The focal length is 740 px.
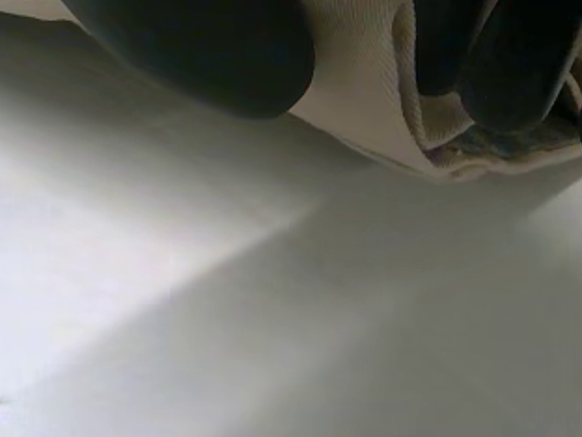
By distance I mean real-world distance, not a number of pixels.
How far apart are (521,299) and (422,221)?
31 mm

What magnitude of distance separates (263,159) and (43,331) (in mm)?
68

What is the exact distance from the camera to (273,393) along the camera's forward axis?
0.143m

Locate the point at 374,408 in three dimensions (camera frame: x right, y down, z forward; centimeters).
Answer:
(1.6, 3.6, 14.4)

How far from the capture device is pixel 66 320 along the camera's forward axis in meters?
0.150

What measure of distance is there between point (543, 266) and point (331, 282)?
0.181ft

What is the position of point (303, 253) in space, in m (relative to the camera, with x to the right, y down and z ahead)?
(0.003, 0.008, 0.169)

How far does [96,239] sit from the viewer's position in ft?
0.540

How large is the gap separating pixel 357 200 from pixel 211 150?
0.039 metres

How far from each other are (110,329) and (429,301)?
0.067 meters

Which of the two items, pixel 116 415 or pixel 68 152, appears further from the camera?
pixel 68 152

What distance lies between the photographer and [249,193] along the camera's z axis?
0.591ft

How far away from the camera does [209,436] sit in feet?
0.447

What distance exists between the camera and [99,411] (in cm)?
13.7

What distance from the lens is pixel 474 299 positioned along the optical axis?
0.167 metres

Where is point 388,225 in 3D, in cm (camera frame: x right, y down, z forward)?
(2.4, 0.2, 18.0)

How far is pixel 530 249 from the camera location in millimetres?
181

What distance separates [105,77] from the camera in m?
0.208

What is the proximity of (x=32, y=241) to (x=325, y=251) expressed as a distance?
62 millimetres

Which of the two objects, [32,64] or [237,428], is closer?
[237,428]

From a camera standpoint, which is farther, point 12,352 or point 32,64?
point 32,64
